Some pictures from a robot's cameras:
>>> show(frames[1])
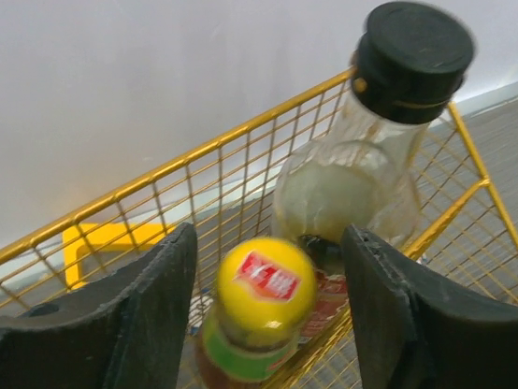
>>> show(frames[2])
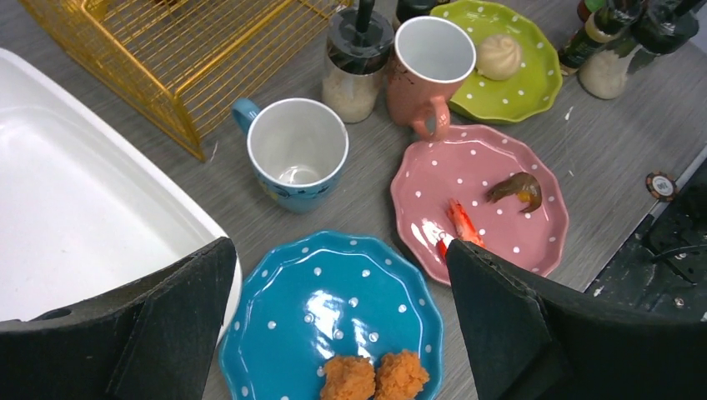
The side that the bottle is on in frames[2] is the right.
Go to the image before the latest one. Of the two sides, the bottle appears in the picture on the right.
